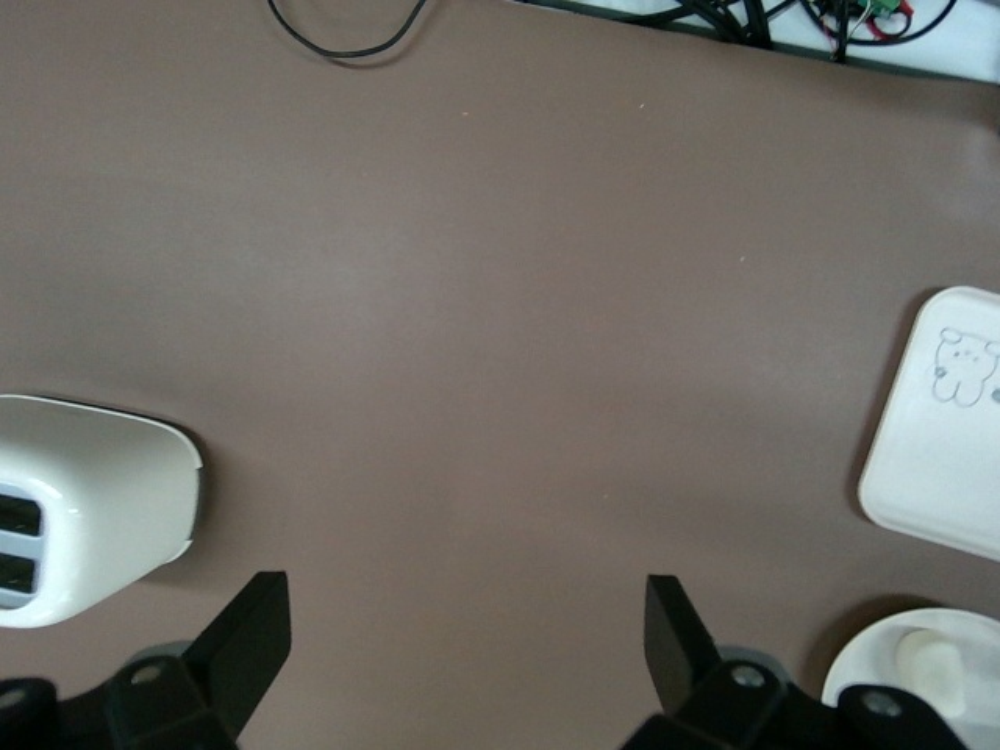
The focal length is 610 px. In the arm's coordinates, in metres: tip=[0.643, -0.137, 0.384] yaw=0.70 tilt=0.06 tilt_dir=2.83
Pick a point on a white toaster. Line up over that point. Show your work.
White toaster: at (86, 522)
Where the gripper would land: (509, 435)
Error right in the image ≈ -0.291 m
Error up in the image ≈ -0.040 m
Image right, in the arm's axes = (cos(yaw), sin(yaw)) = (cos(0.70), sin(0.70)) = (0.765, 0.644)
Image up, in the arm's axes = (-sin(yaw), cos(yaw)) = (-0.644, 0.765)
Move = error right · image right + error up · image up = -0.291 · (0.765, 0.644) + (-0.040) · (-0.644, 0.765) = (-0.197, -0.218) m
New position = tip + move = (0.643, -0.137) + (-0.197, -0.218) = (0.446, -0.355) m
Length of the move = √((-0.197)² + (-0.218)²) = 0.294 m
Lined up before the move (within 0.02 m)? 0.294 ≥ 0.02, so no
